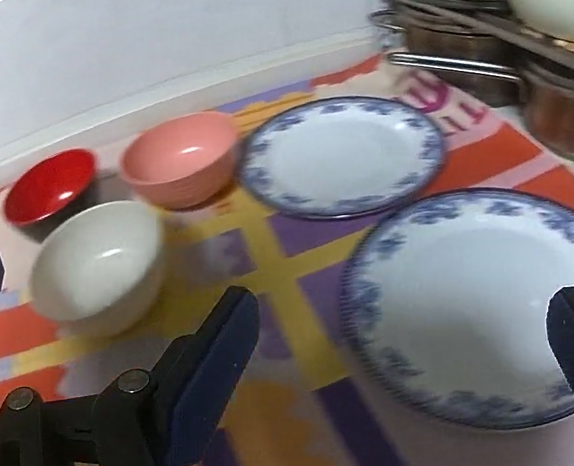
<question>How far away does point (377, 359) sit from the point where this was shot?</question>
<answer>About 269 mm.</answer>
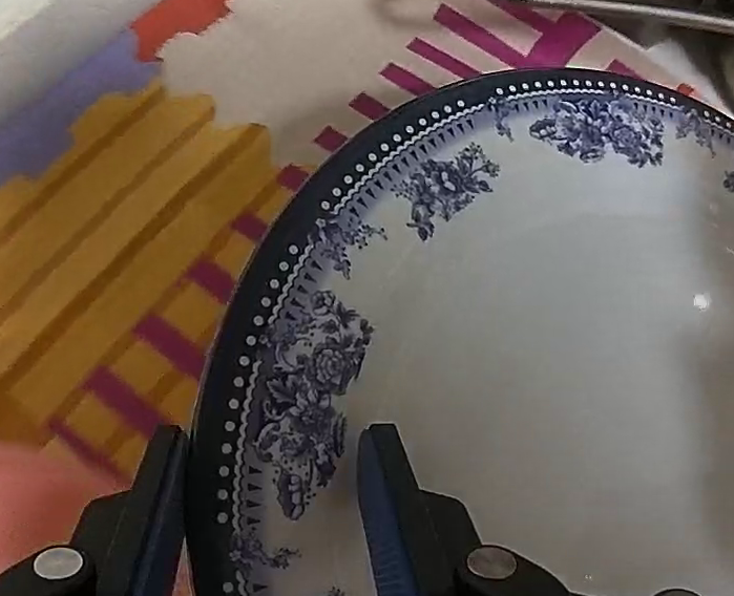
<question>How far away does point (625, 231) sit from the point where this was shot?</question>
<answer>About 166 mm.</answer>
